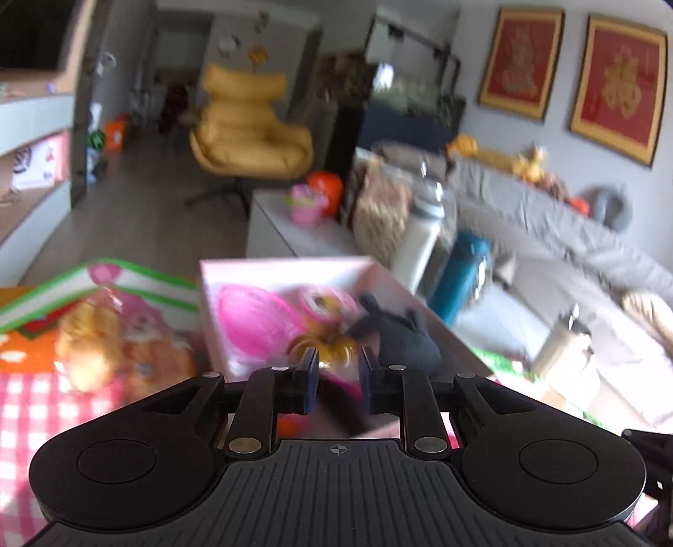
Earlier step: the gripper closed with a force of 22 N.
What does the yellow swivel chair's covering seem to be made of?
It looks like leather or a leather-like material.
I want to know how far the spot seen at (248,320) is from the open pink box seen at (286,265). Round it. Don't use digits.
seven centimetres
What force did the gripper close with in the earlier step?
22 N
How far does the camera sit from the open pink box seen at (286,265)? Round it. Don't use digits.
thirty centimetres
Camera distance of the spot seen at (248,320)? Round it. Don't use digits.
twenty-five centimetres
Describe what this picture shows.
A black two-fingered gripper faces an open box of colourful small items on a patterned tabletop, with bottles, a jar, a chair, a sofa and framed red pictures in a living room behind.
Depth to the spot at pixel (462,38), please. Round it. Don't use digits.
two hundred sixteen centimetres
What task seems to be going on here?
The gripper seems to be about to pick something from the open box or put something into it.
